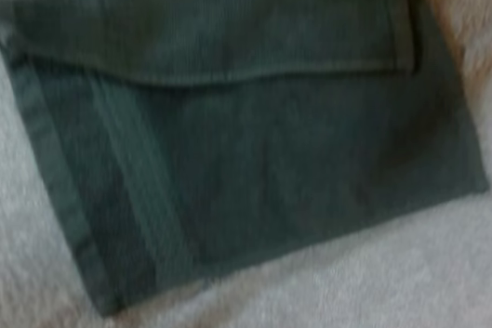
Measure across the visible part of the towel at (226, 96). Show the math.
Actual size ≈ 27.8 cm
Endpoints: (35, 160), (437, 26)
Apparent size = √((437 − 35)² + (160 − 26)²) = 424 px
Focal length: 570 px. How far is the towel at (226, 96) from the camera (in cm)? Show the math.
Distance = focal length × actual size ÷ apparent size = 570 × 27.8 ÷ 424 = 37.4 cm
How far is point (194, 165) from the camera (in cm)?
35.6
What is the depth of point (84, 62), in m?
0.358
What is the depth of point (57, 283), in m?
0.334
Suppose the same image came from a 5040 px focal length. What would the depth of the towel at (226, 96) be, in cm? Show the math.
Distance = focal length × actual size ÷ apparent size = 5040 × 27.8 ÷ 424 = 330.5 cm
